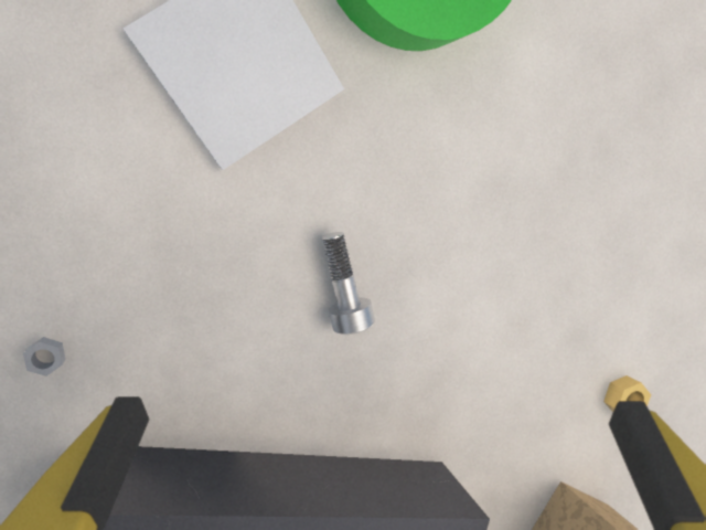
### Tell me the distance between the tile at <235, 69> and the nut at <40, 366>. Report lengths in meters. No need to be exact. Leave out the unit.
0.11

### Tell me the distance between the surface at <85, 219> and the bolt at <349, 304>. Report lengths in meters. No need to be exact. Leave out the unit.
0.09

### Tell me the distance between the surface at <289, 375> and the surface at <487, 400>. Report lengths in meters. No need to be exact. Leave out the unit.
0.08

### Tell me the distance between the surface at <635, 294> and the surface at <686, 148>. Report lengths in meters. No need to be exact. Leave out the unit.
0.06

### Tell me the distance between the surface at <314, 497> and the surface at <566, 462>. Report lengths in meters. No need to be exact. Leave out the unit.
0.13

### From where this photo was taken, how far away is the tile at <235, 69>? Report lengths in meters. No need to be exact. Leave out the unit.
0.16

